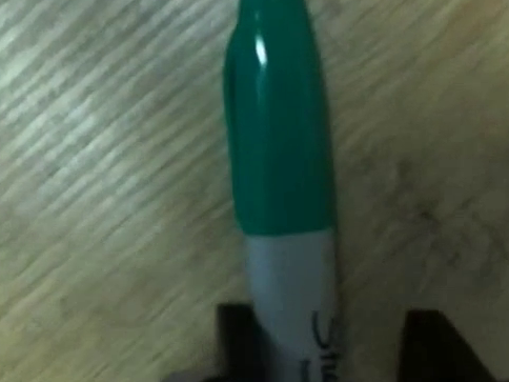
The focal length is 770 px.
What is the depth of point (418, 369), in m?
0.164
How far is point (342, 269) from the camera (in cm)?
17.7
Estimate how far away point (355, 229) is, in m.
0.176
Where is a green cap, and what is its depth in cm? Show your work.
Pixel: (275, 73)
Endpoints: (225, 111), (325, 102)
Span in the image = √((325 - 225)² + (111 - 102)²) = 100 px
Real span ≈ 2.1 cm
Distance from the camera = focal length · real span / span in the image = 770 · 2.1 / 100 = 16.2 cm
